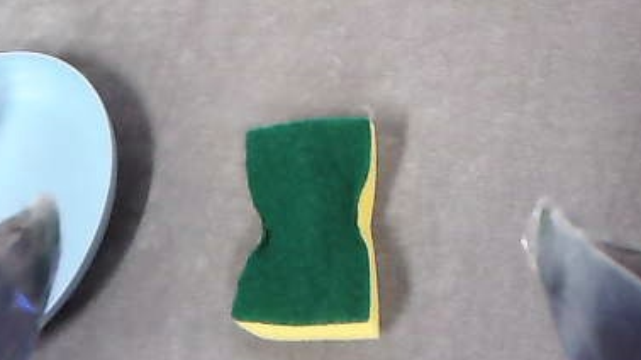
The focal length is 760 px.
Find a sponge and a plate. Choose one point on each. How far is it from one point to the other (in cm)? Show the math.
Sponge: pixel (307, 284), depth ≈ 34.4 cm
Plate: pixel (12, 128), depth ≈ 48.5 cm
Difference across the image ≈ 19.5 cm
Depth difference = 48.5 - 34.4 = 14.1 cm
Straight-line distance = √(difference across the image² + depth difference²) = √(19.5² + 14.1²) = 24.1 cm
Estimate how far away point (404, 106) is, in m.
0.41
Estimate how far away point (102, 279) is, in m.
0.42
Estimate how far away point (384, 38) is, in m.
0.43
